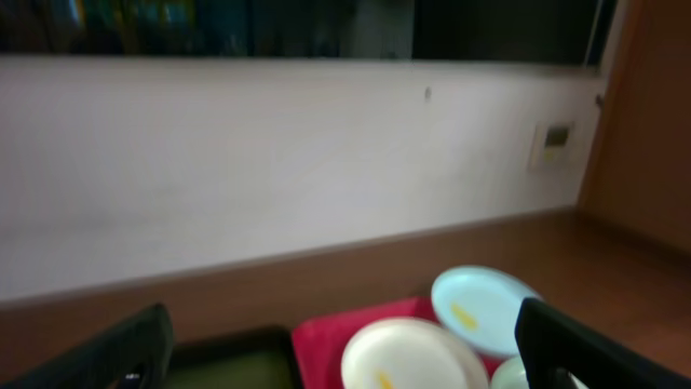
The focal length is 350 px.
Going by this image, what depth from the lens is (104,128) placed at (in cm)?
55.1

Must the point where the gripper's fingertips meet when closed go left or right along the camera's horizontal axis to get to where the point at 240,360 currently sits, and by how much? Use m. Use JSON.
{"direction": "left", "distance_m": 0.148}

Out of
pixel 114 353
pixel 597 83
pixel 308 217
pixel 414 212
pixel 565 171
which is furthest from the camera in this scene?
pixel 565 171

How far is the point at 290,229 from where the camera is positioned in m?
0.74

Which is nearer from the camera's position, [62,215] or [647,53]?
[62,215]

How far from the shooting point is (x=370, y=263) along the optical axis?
740 mm

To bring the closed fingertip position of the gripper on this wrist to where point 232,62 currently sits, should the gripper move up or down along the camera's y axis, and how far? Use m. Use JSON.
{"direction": "up", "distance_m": 0.257}

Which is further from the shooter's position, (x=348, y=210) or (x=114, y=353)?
(x=348, y=210)

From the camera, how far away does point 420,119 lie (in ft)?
2.48

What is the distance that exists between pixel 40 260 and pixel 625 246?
1.23 meters

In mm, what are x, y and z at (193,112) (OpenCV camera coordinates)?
(-259, -139, 591)

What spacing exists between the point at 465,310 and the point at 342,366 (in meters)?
0.24

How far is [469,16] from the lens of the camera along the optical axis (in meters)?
0.73

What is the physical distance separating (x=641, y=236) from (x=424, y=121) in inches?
26.13

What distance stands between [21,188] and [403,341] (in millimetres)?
634

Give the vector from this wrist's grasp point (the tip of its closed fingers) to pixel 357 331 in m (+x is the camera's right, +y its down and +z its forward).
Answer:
(0.018, 0.179, 0.453)

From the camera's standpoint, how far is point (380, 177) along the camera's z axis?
2.545ft

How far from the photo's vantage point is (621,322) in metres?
0.59

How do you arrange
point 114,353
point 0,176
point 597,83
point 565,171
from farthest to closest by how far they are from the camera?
point 565,171, point 597,83, point 0,176, point 114,353

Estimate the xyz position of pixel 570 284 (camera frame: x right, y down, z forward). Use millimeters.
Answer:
(444, 177, 690)

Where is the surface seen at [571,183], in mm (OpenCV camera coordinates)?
(663, -36, 1027)

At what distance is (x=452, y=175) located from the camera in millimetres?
850

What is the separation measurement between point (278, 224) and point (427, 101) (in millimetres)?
407

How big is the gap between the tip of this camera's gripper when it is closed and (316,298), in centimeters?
55.4

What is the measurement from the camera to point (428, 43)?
71.4 centimetres

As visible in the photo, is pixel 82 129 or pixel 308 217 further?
pixel 308 217

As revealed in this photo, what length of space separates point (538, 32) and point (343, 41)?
48.9 cm
